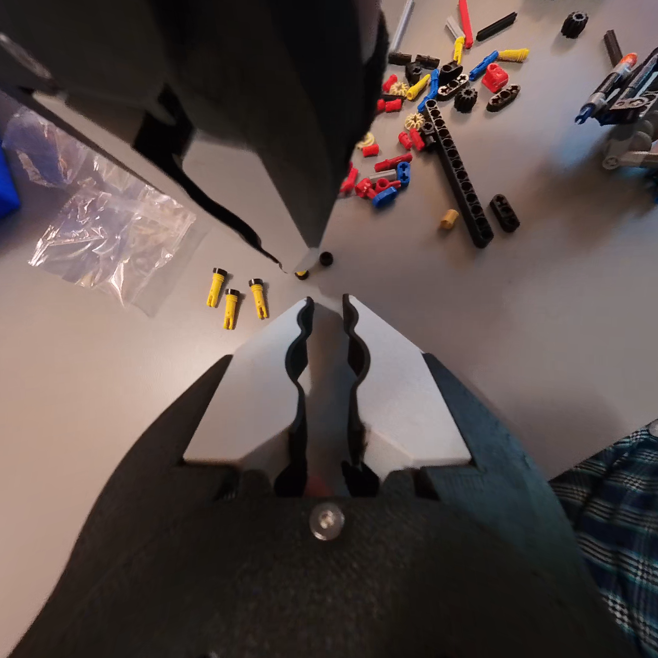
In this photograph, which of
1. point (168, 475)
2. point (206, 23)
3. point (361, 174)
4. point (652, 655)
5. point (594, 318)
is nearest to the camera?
point (206, 23)

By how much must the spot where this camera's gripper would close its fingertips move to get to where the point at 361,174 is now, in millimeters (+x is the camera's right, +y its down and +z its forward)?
(20, -82, 22)

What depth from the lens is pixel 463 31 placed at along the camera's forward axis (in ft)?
0.632

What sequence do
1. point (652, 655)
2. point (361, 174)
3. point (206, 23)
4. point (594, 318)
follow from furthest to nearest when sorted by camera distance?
1. point (361, 174)
2. point (594, 318)
3. point (652, 655)
4. point (206, 23)

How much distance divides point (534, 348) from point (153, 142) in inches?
6.81

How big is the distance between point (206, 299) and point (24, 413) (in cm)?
11.6

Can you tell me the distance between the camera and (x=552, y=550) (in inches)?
1.92

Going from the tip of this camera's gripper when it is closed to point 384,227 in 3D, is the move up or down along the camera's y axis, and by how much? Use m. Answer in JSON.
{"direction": "up", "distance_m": 0.045}

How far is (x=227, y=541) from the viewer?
47mm

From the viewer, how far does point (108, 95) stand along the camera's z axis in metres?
0.041

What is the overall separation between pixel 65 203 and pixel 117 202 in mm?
38

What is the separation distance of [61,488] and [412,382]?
184 millimetres

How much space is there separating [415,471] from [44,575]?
0.625ft

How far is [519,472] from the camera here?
0.060 metres

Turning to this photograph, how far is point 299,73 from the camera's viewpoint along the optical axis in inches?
1.26

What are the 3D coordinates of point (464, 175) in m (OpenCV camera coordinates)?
(0.078, -0.089, 0.160)

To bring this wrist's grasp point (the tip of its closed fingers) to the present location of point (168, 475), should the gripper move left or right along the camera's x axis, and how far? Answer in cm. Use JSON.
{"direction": "left", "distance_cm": 3.5}

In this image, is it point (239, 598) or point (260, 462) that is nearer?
point (239, 598)

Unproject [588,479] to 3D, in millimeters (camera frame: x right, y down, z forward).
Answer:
(119, 69, 127)

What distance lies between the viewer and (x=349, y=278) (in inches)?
6.21

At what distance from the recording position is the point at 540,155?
16.7 cm

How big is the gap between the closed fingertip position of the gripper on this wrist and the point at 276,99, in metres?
0.117

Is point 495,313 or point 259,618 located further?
point 495,313

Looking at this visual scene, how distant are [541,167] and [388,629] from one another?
0.222 metres

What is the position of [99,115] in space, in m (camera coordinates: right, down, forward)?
(-0.051, -0.047, 0.061)

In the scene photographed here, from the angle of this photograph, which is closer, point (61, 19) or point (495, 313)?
point (61, 19)

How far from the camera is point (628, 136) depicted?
14.0 cm
